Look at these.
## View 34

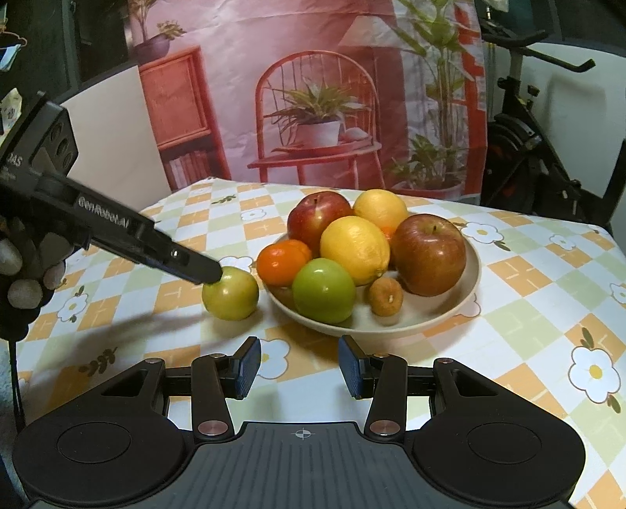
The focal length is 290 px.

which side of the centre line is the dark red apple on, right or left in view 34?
Right
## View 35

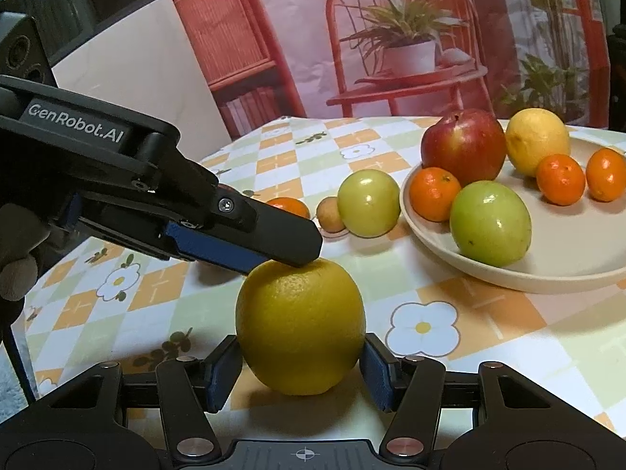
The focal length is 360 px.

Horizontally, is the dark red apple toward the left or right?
Right
